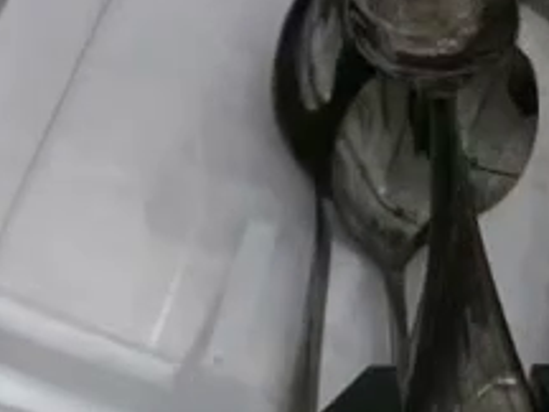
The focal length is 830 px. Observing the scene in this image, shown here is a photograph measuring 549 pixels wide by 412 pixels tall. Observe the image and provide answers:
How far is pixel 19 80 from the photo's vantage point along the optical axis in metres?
0.220

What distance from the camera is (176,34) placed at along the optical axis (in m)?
0.238

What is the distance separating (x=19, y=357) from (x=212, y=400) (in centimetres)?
4.7

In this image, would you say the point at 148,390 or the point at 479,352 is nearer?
the point at 479,352

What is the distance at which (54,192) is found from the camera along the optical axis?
215mm

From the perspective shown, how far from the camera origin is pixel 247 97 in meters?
0.239

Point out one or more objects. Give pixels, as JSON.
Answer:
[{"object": "dark spoon", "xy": [438, 253]}]

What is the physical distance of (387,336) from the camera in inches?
9.05

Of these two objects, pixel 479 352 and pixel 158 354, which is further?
pixel 158 354

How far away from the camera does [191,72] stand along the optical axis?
0.236m

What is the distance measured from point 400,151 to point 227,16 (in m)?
0.066

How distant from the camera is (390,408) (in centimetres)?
8.8

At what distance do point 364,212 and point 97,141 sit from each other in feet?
0.236

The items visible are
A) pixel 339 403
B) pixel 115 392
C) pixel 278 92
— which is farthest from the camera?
pixel 278 92

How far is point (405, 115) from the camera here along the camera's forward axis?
0.219 metres

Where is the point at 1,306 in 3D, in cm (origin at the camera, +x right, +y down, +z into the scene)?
(-6.4, 2.4, 20.3)

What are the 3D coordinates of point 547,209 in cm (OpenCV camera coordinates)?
(8.9, 0.1, 25.8)
